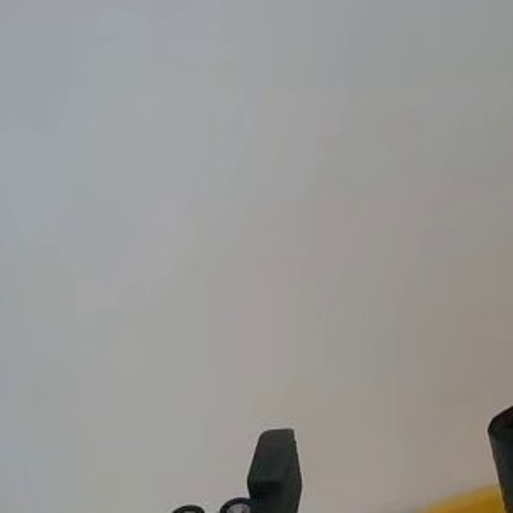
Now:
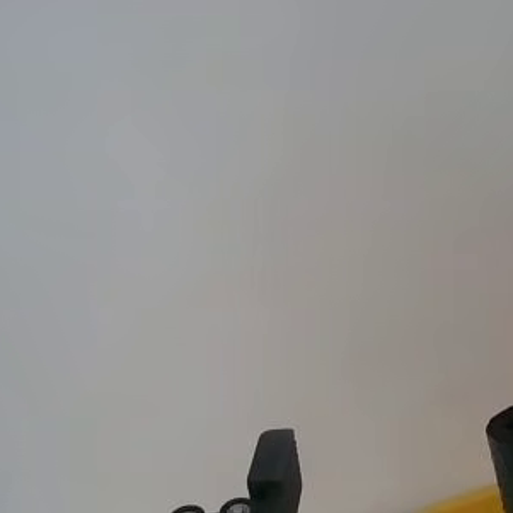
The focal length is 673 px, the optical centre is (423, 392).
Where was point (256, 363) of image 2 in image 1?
[257, 363]
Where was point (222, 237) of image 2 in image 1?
[224, 237]
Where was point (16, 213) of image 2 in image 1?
[18, 213]
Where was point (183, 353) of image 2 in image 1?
[184, 353]
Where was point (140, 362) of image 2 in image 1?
[142, 361]
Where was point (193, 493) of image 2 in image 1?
[194, 493]
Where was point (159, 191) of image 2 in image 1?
[161, 191]
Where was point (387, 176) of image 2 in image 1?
[389, 176]
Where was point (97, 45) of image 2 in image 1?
[100, 45]
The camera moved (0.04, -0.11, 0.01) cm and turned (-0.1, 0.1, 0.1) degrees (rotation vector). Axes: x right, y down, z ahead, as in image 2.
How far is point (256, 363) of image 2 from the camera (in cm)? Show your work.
In image 1: (257, 363)
Lens distortion: small
Corrected for the turn = (257, 363) rotated by (0.1, -0.1, -0.1) degrees = (256, 362)
Disparity in y = 362 − 363 = -1 px, too small to triangulate
Estimated depth ≈ 47.3 cm
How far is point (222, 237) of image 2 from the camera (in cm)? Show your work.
In image 1: (224, 237)
Lens distortion: small
Corrected for the turn = (224, 237) rotated by (0.1, -0.1, -0.1) degrees = (222, 236)
Disparity in y = 236 − 237 = -1 px, too small to triangulate
Estimated depth ≈ 43.9 cm
